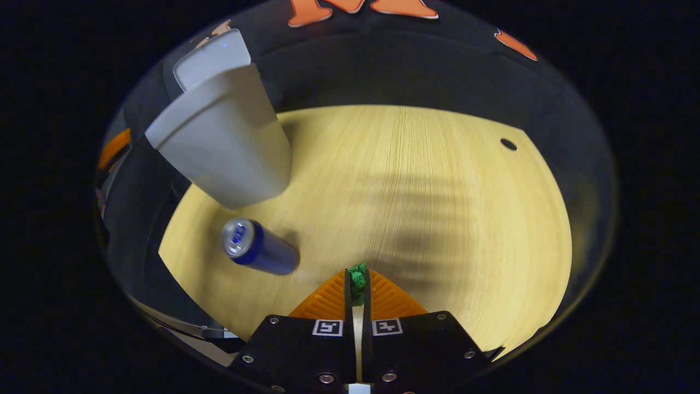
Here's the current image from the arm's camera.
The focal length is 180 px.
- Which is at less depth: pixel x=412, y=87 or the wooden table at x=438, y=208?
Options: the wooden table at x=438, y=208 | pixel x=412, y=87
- the wooden table at x=438, y=208
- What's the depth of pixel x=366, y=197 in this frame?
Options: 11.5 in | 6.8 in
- 11.5 in
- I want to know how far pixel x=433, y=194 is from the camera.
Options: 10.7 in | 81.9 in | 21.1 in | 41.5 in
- 10.7 in
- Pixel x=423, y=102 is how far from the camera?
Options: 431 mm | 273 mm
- 431 mm
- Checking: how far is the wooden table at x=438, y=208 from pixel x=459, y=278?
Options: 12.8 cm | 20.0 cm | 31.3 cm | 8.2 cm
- 12.8 cm
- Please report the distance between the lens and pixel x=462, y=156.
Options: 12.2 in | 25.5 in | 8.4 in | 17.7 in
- 12.2 in
